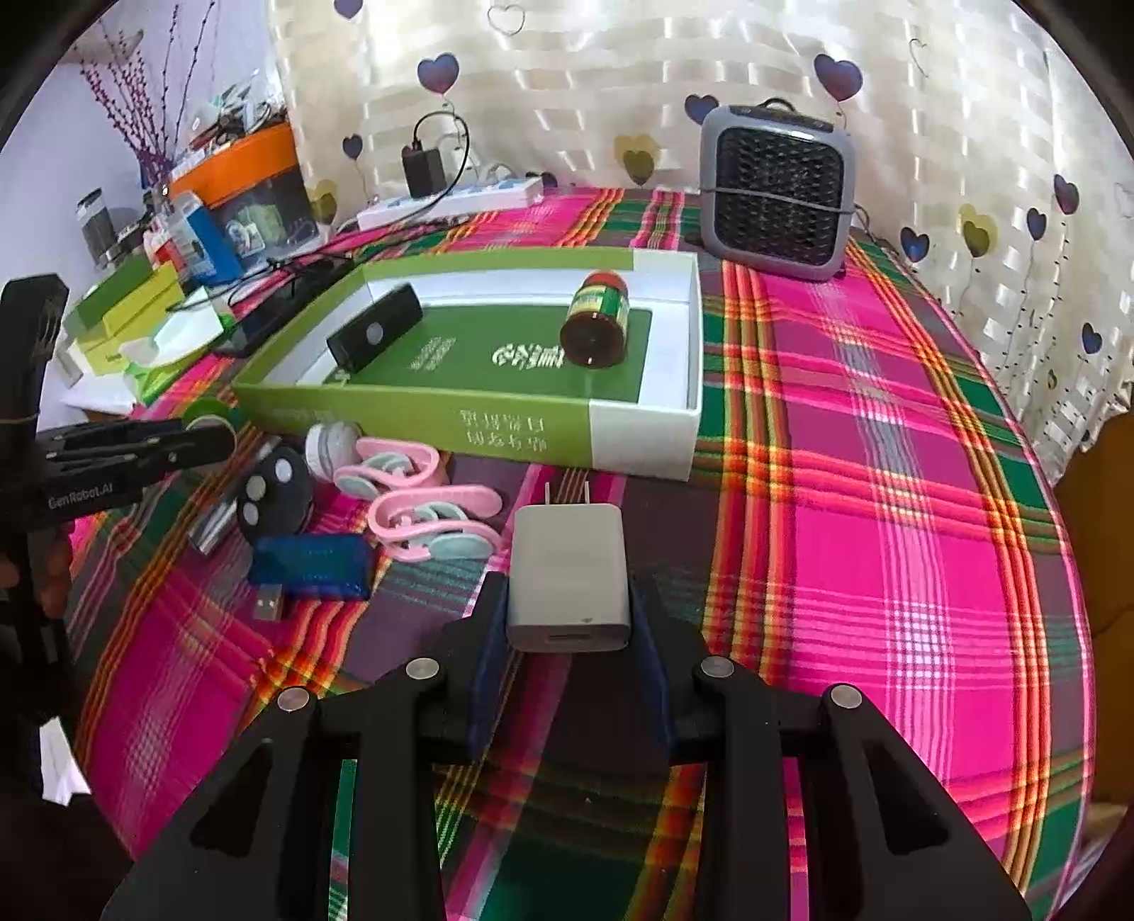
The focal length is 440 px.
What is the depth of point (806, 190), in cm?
22.0
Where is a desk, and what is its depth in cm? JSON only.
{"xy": [885, 496], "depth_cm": 14.7}
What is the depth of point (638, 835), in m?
0.087
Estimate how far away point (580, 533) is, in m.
0.121
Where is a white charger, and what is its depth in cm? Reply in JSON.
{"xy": [568, 576], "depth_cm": 11.3}
